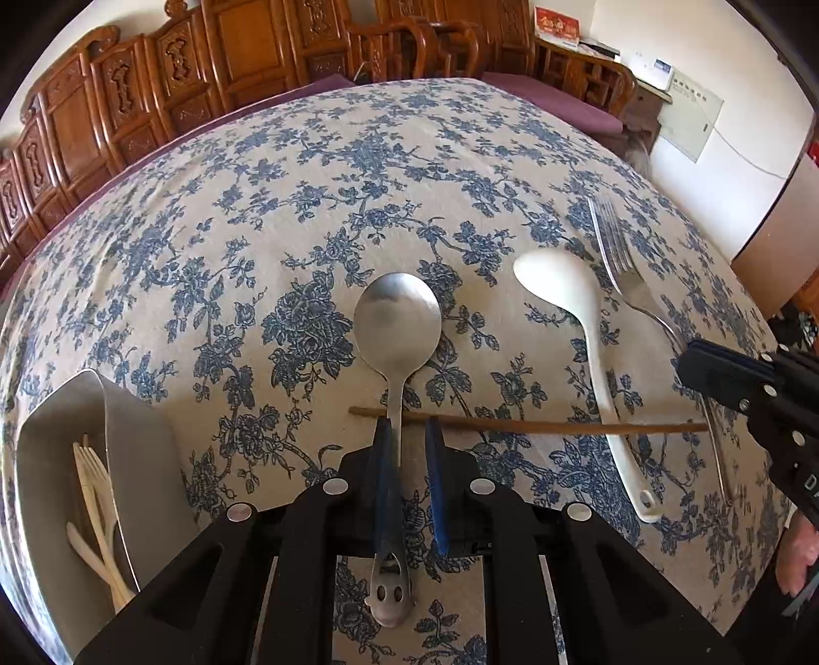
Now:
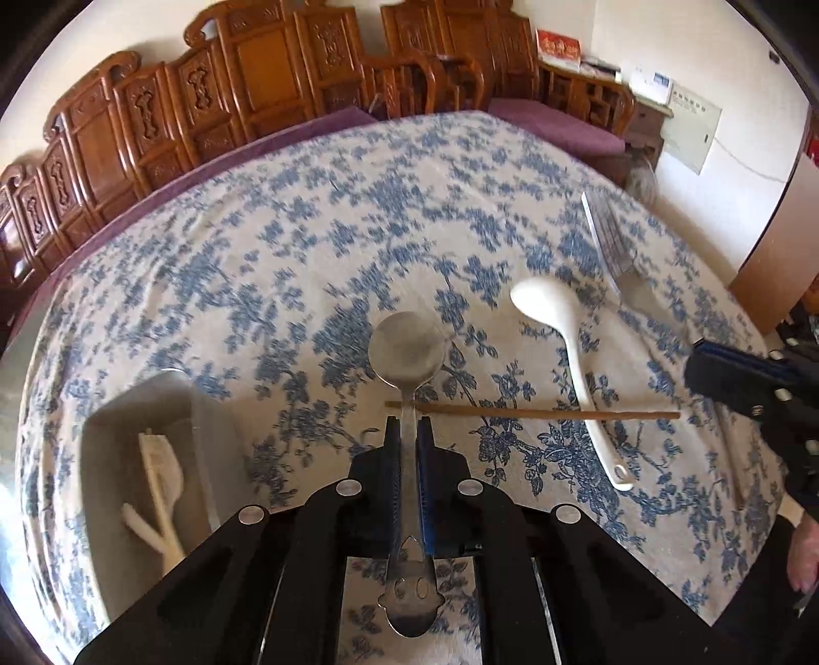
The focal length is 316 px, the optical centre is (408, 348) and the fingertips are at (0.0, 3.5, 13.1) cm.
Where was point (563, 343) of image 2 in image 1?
[581, 331]
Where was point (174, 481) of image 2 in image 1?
[110, 501]
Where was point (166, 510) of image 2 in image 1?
[105, 534]
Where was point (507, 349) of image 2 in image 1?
[510, 338]
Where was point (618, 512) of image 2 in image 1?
[638, 543]
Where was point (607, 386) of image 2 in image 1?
[630, 388]
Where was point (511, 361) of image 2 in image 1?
[516, 355]
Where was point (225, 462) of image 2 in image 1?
[158, 481]
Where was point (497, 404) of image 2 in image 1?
[499, 413]
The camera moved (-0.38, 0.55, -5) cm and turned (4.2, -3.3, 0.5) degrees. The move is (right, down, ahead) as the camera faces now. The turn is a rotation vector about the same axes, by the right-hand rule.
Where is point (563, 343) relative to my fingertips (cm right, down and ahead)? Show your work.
In image 1: (581, 331)
Lens distortion: significant, but it mostly cancels in the depth
Corrected for the turn = (581, 331) rotated by (-4.2, 3.3, -0.5) degrees = (605, 352)
Disparity in x = 605 - 563 = 42 px
Pixels from centre = 605 - 408 = 197 px
Depth = (focal length * move right - pixels from centre * move ahead) / disparity = (316 * (-0.38) - 197 * (-5)) / 42 = (-120.08 - (-985)) / 42 = 864.92 / 42 = 20.6 cm
Right of the camera: about 11.0 cm
Down from the camera: about -0.4 cm
Offset = (right, down, depth) - fingertips = (11.0, -0.4, 20.6) - (0.0, 3.5, 13.1) = (11.0, -3.9, 7.5) cm
If I closed now, would that point be between the fingertips? no
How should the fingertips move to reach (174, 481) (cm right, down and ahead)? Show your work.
In image 1: (110, 501)
Lens distortion: too large to triangulate
Depth: about 15.1 cm
Right of the camera: about -15.5 cm
Down from the camera: about 8.8 cm
Offset = (right, down, depth) - fingertips = (-15.5, 8.8, 15.1) - (0.0, 3.5, 13.1) = (-15.5, 5.3, 2.0) cm
If I closed now, would that point be between the fingertips? no
